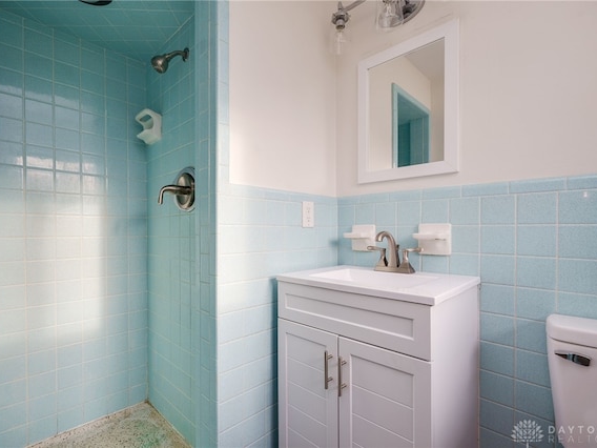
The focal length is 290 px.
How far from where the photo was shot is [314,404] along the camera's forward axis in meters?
1.06

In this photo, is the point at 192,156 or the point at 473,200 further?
the point at 192,156

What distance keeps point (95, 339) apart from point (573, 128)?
2410mm

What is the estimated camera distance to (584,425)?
79 centimetres

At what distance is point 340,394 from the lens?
38.4 inches

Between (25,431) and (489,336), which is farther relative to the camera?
(25,431)

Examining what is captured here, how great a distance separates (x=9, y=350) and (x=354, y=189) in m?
1.90

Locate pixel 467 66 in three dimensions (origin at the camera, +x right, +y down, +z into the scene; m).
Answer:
(0.66, -0.62, 1.15)

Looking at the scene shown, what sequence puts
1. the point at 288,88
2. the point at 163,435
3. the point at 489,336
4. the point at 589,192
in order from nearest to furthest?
the point at 589,192 → the point at 489,336 → the point at 288,88 → the point at 163,435

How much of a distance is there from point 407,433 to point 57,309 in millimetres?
1781

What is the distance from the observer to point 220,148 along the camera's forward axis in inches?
42.3

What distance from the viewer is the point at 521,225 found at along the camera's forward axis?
103cm

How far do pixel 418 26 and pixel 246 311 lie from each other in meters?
1.42

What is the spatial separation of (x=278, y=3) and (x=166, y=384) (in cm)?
213

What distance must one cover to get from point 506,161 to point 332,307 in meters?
0.82

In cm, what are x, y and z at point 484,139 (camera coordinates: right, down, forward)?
(70, -32, 111)

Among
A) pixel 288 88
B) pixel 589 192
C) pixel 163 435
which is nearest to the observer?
pixel 589 192

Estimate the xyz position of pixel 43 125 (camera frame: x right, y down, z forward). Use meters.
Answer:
(-1.36, -0.53, 1.51)

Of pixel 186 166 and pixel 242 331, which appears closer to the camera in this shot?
pixel 242 331

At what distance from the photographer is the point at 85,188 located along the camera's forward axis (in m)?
1.65

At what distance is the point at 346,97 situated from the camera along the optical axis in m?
1.56

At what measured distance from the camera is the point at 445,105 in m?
1.19

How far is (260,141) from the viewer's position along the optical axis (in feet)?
4.00
